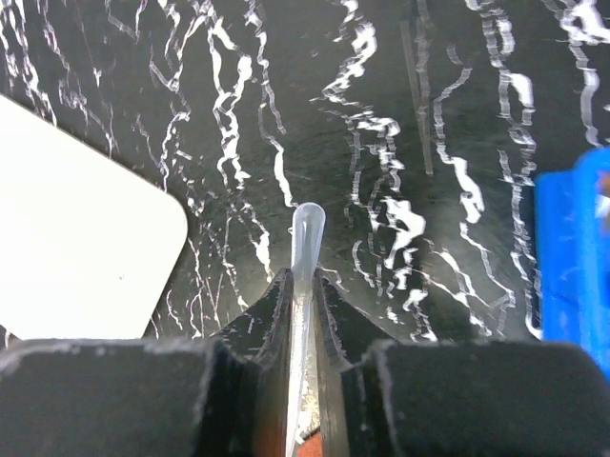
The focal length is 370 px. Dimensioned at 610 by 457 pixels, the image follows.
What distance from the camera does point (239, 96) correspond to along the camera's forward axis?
33.3 centimetres

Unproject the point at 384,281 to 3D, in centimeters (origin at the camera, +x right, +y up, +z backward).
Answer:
(6.3, -4.1, -31.0)

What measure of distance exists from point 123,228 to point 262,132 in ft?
0.552

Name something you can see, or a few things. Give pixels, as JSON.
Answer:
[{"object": "slim clear pipette", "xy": [307, 233]}]

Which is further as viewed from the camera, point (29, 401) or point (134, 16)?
point (134, 16)

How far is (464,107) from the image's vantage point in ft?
0.941

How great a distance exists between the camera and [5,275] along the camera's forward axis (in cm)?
40.7

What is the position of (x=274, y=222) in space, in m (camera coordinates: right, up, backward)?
(-0.031, 0.009, -0.332)

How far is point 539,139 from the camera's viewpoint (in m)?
0.275

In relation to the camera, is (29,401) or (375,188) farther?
(375,188)

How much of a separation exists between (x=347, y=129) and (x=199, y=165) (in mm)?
140

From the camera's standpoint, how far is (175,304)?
1.188 feet

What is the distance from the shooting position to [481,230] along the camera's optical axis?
11.38 inches

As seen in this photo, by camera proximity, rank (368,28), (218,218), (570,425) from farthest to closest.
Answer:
(218,218)
(368,28)
(570,425)

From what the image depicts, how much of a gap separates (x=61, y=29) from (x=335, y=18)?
0.286 meters

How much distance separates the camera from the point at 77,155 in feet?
1.192

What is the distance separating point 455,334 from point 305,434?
16.1cm

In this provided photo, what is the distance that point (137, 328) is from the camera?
1.184 feet
